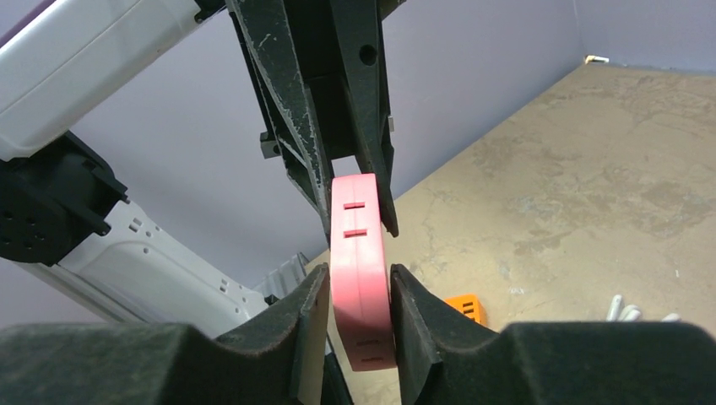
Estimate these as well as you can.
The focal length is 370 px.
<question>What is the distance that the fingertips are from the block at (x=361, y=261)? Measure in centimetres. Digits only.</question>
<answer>4.0</answer>
